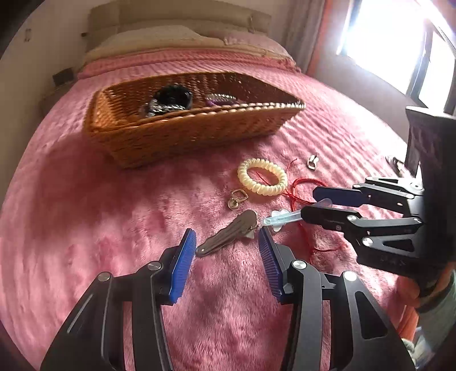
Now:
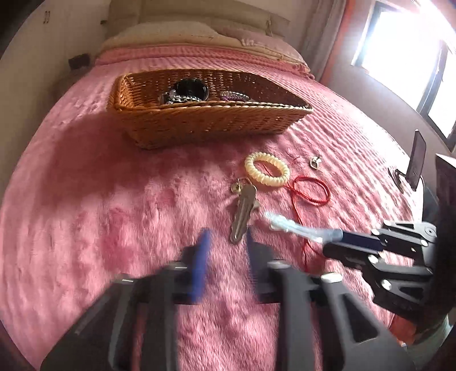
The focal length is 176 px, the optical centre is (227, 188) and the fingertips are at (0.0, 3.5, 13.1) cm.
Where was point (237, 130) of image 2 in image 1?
[226, 136]
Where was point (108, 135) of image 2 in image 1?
[89, 156]
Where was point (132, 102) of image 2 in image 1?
[114, 117]
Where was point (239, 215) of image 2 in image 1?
[236, 233]
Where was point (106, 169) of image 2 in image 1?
[89, 195]
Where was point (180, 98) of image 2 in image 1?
[161, 108]
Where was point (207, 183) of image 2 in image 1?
[198, 201]
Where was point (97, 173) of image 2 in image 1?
[81, 200]
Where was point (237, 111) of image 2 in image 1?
[223, 117]
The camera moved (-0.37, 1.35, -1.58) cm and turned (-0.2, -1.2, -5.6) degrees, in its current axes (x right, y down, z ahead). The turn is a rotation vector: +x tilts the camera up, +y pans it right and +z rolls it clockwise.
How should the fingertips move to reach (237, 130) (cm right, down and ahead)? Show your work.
In image 1: (226, 136)
Lens distortion: small
Corrected for the turn = (226, 136) rotated by (0.2, 1.2, 5.6) degrees = (235, 136)
Disparity in y = 136 - 130 = 6 px, too small to triangulate
Estimated depth ≈ 22.0 cm
Right of the camera ≈ 1.2 cm
Down from the camera ≈ -7.5 cm
Offset = (right, down, depth) - fingertips = (1.2, -7.5, 22.0) - (0.0, 3.5, 13.1) = (1.2, -11.0, 8.9) cm
Between the fingers? no
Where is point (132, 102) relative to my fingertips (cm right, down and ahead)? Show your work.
In image 1: (114, 117)
Lens distortion: too large to triangulate
Estimated depth ≈ 23.7 cm
Right of the camera ≈ -15.9 cm
Down from the camera ≈ -14.3 cm
Offset = (right, down, depth) - fingertips = (-15.9, -14.3, 23.7) - (0.0, 3.5, 13.1) = (-15.9, -17.8, 10.6) cm
Between the fingers? no
